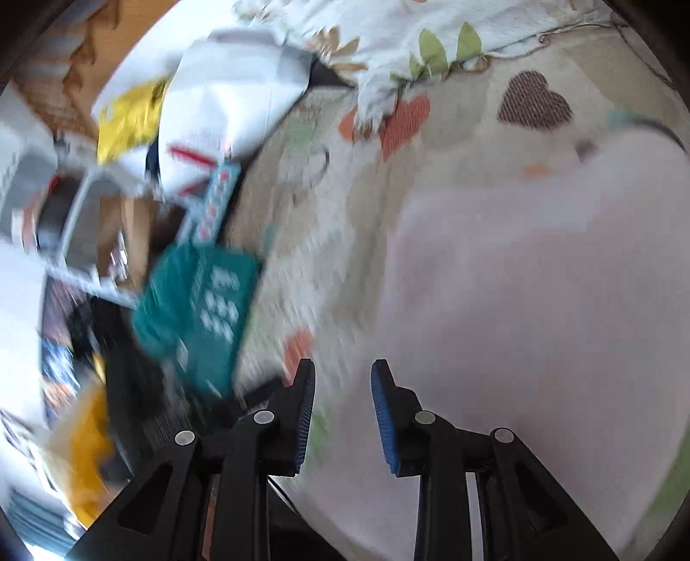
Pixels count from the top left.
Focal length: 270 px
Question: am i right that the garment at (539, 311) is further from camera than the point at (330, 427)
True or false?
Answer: false

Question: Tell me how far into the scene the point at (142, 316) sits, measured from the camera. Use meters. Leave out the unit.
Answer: 0.567

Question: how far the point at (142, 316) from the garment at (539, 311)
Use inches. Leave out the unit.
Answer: 30.9

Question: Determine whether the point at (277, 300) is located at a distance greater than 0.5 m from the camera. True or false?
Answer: false

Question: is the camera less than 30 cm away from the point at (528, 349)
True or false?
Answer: true

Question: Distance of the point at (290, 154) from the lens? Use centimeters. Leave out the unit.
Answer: 50.6

